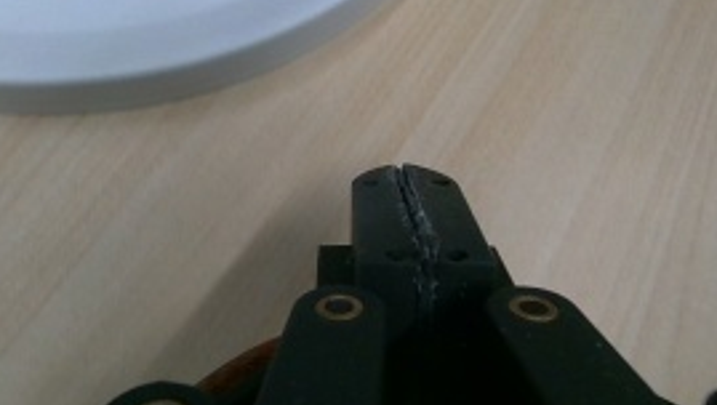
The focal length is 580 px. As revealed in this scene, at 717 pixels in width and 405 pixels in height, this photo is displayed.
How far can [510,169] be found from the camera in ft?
0.434

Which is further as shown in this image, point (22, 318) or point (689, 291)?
point (689, 291)

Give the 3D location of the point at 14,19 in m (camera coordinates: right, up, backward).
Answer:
(-0.070, 0.037, -0.114)

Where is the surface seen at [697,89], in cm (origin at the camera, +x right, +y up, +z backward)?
(8.6, 2.9, -14.7)

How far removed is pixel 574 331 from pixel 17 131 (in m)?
0.112

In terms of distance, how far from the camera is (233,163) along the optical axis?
12.3 centimetres

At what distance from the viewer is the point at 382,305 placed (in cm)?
7.2

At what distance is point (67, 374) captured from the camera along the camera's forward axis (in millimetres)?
107

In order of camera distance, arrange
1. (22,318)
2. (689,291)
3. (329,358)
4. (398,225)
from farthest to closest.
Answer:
1. (689,291)
2. (22,318)
3. (398,225)
4. (329,358)

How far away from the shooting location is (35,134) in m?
0.118

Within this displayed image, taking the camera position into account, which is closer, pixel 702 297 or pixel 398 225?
pixel 398 225

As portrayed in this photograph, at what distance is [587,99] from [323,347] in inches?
4.14

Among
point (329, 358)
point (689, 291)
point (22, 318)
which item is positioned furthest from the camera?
point (689, 291)

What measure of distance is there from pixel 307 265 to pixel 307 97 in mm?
38

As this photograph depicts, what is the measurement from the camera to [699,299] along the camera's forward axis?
0.130 meters

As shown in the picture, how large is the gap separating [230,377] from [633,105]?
113 mm

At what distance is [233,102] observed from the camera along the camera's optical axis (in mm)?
127

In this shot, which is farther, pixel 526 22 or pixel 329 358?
pixel 526 22

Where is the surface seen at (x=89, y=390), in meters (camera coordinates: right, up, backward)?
(-0.050, -0.035, -0.107)

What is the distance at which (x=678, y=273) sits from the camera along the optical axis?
0.431 ft

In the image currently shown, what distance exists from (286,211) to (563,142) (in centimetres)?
6.7

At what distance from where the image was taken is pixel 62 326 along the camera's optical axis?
0.357ft

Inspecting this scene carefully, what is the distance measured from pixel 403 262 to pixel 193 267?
54 mm
